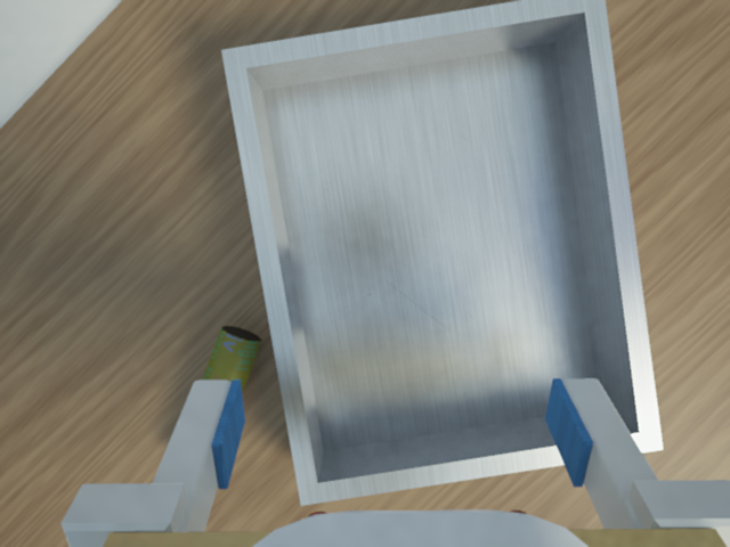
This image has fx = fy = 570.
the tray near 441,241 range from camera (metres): 0.193
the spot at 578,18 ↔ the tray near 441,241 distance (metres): 0.078
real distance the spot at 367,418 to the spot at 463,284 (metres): 0.057
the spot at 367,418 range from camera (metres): 0.197
